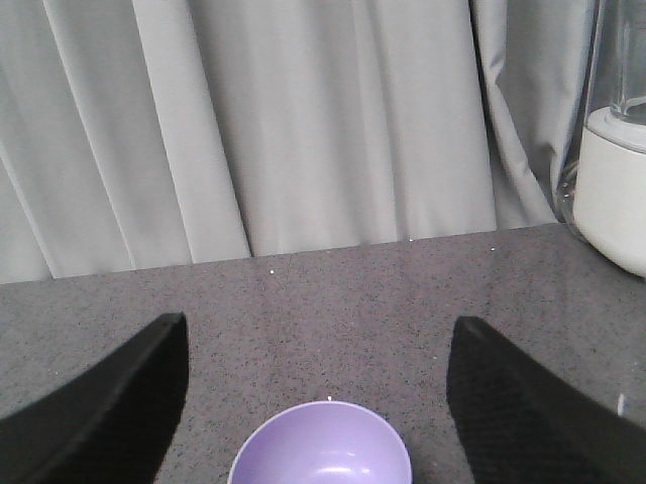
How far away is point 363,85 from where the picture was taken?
2.227 feet

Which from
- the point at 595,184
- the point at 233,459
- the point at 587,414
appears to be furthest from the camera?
the point at 595,184

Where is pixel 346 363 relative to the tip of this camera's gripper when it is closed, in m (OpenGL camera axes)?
(0.028, -0.120, -0.416)

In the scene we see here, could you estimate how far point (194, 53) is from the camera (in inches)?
25.23

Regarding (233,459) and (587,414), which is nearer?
(587,414)

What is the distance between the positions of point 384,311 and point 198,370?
0.747ft

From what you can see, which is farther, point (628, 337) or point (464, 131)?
point (464, 131)

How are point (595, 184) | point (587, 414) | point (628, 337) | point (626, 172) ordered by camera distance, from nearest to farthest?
point (587, 414), point (628, 337), point (626, 172), point (595, 184)

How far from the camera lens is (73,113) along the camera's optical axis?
69.4 cm

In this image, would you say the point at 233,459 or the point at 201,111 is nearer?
the point at 233,459

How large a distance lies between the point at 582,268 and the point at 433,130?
264mm

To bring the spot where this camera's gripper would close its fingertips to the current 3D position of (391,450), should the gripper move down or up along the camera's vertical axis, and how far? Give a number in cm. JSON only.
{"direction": "down", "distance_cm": 14.4}

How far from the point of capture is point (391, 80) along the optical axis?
67.9cm

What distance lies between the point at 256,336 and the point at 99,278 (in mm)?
325

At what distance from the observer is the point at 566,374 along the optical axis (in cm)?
48.1

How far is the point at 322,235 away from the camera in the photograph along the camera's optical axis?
76.8 cm

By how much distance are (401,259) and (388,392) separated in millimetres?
253

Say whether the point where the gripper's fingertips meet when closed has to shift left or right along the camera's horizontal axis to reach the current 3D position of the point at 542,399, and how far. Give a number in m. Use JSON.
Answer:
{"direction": "right", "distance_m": 0.035}

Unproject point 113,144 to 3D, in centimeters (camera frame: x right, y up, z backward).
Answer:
(-28.9, 11.2, -69.7)

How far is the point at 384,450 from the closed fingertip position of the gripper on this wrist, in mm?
313

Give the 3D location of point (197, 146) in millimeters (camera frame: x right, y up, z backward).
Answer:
(-172, 108, -692)

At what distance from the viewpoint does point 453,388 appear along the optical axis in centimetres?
11.5

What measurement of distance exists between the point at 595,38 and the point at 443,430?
1.752ft

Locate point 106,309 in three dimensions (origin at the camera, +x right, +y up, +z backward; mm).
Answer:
(-299, -118, -699)

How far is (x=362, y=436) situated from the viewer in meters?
0.409

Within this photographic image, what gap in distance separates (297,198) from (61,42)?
0.368 m

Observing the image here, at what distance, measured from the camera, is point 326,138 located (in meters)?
0.704
